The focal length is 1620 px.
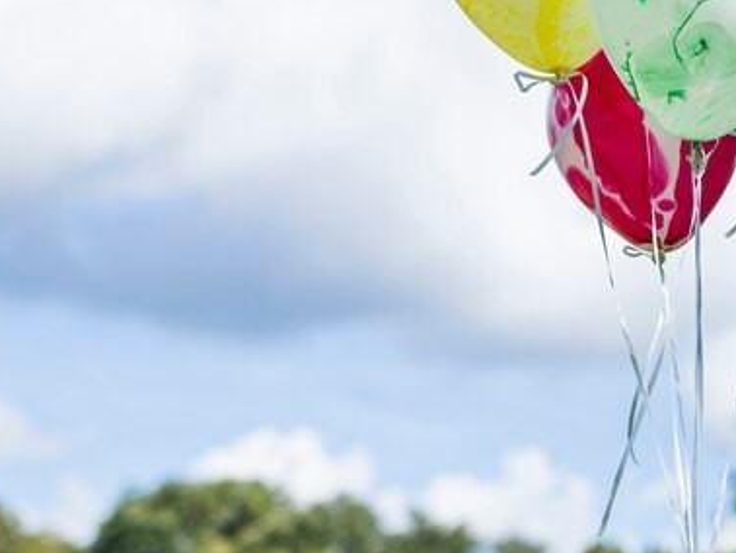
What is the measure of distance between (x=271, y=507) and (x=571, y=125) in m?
49.3

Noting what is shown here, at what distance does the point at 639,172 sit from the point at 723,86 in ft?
1.98

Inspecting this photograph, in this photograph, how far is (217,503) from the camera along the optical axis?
5033cm

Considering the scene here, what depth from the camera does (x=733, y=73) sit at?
3290 millimetres

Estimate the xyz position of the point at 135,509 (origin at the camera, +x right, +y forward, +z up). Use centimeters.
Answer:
(-476, 3473, -481)

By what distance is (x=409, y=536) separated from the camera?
198ft

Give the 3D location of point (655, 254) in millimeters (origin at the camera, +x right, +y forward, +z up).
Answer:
(694, 3871, 54)

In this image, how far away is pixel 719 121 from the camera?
135 inches

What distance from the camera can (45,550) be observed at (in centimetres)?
3058

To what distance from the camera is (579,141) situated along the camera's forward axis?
3.98m

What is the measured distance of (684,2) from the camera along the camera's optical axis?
3178mm

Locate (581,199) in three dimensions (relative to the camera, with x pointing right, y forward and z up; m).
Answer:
(0.54, 4.09, 0.20)

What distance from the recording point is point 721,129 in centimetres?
347

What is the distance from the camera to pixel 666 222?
3887 millimetres
